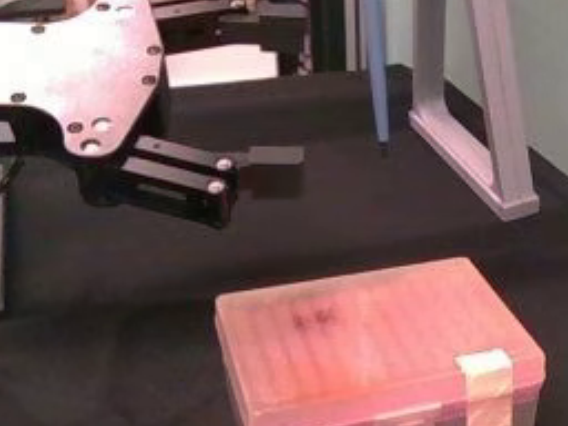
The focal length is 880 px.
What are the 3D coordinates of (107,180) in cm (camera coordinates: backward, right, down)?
(-30.4, -5.7, -1.0)

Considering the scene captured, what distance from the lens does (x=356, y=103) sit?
71.4 centimetres

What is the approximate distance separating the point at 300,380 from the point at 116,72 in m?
0.128

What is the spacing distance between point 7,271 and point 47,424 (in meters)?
0.138

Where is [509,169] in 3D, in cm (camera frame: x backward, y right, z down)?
(-53.2, 14.0, -2.7)

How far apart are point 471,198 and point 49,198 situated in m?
0.267

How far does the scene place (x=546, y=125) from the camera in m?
1.126

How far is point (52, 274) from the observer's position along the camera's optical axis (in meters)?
0.502

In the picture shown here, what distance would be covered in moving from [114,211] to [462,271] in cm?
25.4

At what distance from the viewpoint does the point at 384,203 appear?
1.843 ft

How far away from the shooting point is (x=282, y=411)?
1.031ft

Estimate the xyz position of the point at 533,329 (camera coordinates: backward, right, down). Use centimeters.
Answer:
(-42.9, 12.7, 5.9)

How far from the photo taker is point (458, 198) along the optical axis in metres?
0.560

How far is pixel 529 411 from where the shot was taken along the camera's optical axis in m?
0.343

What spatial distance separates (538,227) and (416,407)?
231 millimetres

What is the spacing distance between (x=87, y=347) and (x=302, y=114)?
0.314 m

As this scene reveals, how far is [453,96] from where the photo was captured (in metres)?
0.713

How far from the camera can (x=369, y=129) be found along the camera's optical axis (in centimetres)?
66.7
